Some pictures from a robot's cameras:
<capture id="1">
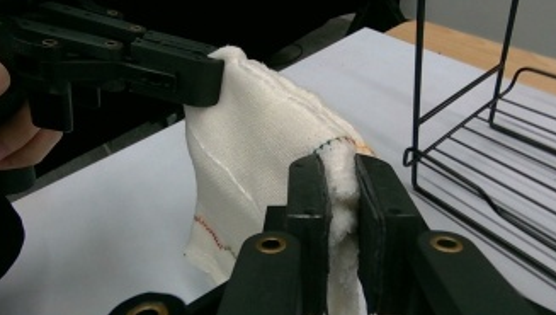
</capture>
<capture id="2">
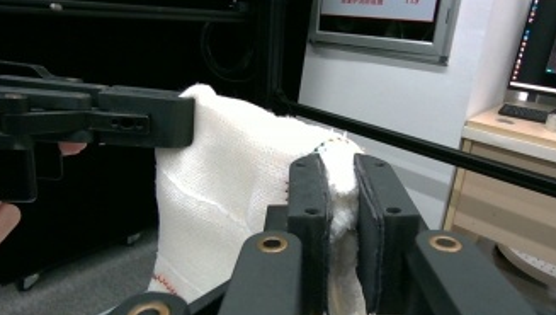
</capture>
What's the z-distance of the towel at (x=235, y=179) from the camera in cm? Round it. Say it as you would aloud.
sixteen centimetres

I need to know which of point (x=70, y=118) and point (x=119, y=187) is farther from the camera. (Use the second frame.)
point (x=119, y=187)

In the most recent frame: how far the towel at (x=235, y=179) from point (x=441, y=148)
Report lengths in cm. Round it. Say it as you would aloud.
ninety-seven centimetres

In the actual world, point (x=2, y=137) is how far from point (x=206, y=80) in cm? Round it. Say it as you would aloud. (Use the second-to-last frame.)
eleven centimetres

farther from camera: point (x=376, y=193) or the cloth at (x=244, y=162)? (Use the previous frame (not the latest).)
the cloth at (x=244, y=162)

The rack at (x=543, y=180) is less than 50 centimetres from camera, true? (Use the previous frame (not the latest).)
yes

